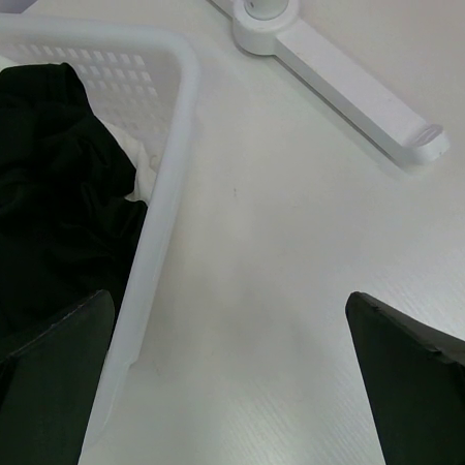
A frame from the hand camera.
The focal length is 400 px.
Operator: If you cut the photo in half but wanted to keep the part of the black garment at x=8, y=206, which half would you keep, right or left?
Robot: left
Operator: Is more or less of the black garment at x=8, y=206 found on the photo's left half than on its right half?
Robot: more
